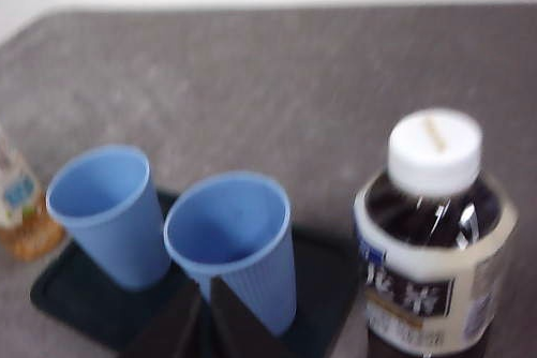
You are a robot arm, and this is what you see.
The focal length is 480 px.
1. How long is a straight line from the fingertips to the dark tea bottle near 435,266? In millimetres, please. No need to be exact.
about 108 millimetres
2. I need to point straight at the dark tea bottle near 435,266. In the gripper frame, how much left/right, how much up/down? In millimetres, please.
88 millimetres right, 26 millimetres down
